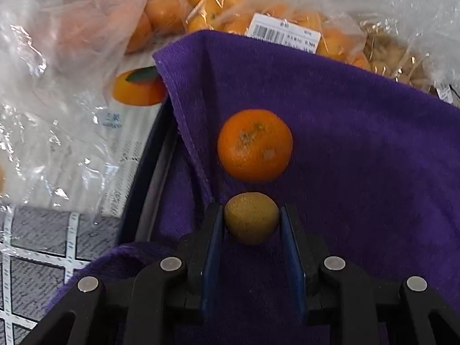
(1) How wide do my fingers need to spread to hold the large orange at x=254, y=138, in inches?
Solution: 1.6 inches.
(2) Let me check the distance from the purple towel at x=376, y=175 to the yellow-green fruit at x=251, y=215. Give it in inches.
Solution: 4.3 inches.
